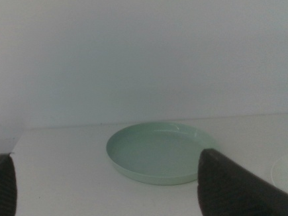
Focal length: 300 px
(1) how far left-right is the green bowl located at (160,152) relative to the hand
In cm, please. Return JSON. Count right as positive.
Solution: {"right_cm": 10.4}
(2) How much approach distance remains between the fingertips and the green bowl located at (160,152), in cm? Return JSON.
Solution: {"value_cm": 34.1}
